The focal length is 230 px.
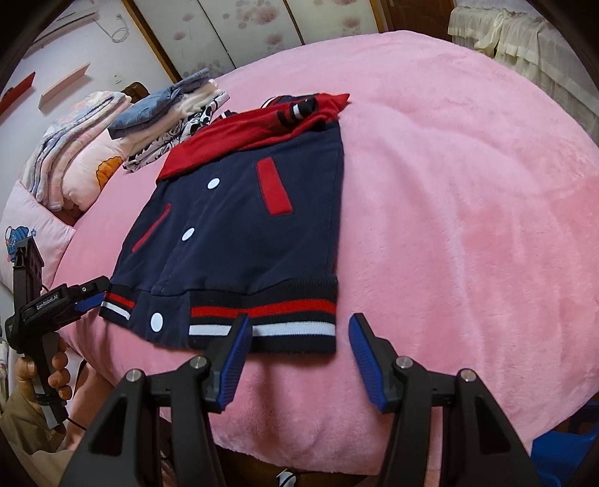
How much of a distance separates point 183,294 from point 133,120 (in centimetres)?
57.7

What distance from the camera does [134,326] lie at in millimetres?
169

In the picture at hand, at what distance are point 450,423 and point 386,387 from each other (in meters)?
0.030

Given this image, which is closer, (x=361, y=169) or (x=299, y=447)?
(x=299, y=447)

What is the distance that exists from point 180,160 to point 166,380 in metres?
0.351

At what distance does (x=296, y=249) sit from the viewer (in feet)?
0.489

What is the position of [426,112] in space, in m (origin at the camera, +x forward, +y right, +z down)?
(0.210, 0.157, -0.180)

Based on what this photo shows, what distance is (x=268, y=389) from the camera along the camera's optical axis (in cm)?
12.1

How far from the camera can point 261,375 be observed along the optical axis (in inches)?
4.96

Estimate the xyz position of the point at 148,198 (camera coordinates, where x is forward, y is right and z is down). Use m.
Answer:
(0.331, -0.268, -0.104)

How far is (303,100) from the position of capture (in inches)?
10.01

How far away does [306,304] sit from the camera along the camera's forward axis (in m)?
0.127

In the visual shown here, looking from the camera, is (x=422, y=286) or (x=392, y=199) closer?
(x=422, y=286)

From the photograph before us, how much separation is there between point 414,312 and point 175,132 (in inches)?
23.86

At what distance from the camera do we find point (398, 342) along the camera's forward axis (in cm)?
11.1

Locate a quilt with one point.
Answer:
(75, 149)

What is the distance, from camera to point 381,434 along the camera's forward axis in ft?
0.293

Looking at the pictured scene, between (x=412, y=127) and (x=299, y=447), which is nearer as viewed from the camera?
(x=299, y=447)
